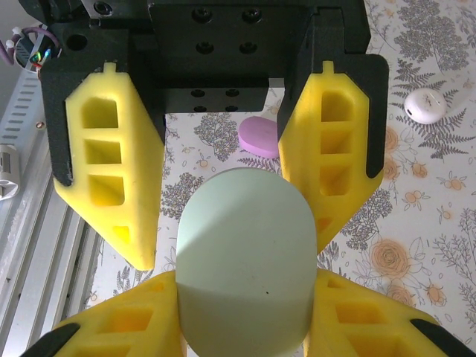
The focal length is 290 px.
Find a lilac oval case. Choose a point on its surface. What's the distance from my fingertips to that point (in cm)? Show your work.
Where the fingertips would meet: at (243, 288), depth ≈ 9.3 cm
Lilac oval case: at (256, 132), depth ≈ 33.3 cm
Forward = object depth − fingertip depth = 33.3 − 9.3 = 24.0 cm
Right of the fingertips ≈ 1.8 cm
Down from the fingertips ≈ -8.9 cm
Distance = √(forward² + right² + down²) = √(24.0² + 1.8² + (-8.9)²) = 25.7 cm
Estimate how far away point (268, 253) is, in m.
0.079
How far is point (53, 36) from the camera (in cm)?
40.6
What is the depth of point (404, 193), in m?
0.335
